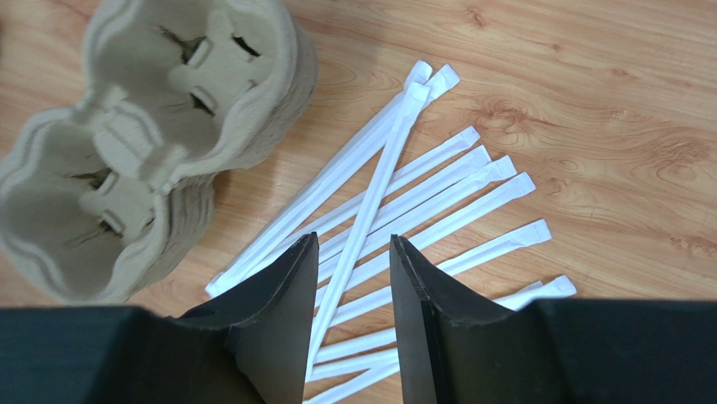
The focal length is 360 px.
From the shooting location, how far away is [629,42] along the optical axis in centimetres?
23.6

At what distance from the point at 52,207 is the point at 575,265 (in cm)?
35.7

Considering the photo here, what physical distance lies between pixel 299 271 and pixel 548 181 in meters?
0.217

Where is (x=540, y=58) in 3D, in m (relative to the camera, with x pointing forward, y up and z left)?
(0.243, 0.096, -0.127)

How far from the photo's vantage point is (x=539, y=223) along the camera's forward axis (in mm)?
257

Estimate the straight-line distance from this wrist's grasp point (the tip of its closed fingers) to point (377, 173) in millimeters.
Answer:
120

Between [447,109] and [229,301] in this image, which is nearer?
[229,301]

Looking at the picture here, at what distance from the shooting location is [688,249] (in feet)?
0.816

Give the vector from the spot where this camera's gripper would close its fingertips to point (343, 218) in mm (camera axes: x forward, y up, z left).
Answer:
(123, 4, 8)

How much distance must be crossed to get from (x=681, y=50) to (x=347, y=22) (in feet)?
0.723

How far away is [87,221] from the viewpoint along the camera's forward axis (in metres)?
0.243

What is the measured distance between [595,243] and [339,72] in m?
0.221

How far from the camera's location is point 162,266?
218mm

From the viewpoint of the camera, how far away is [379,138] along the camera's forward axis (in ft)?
0.853

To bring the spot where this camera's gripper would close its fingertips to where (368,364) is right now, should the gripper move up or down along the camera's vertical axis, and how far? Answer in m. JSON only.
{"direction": "down", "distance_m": 0.112}

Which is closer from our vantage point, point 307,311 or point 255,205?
point 307,311

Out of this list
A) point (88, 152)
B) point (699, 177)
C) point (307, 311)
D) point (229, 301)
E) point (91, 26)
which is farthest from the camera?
point (699, 177)

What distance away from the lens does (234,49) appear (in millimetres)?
216

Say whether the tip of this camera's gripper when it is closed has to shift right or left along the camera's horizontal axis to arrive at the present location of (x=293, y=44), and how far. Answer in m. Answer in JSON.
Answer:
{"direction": "left", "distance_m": 0.029}

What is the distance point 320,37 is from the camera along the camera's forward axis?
0.259 m

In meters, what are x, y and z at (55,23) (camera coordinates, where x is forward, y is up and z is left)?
(0.281, 0.139, 0.234)

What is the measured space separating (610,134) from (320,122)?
0.202 m

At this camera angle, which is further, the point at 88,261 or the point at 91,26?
the point at 88,261

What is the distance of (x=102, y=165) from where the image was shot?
0.237 meters

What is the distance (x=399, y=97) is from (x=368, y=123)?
1.12 inches

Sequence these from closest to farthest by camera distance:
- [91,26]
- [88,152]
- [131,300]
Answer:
[91,26]
[88,152]
[131,300]

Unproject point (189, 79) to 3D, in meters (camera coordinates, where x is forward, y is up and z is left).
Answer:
(0.224, 0.075, 0.103)
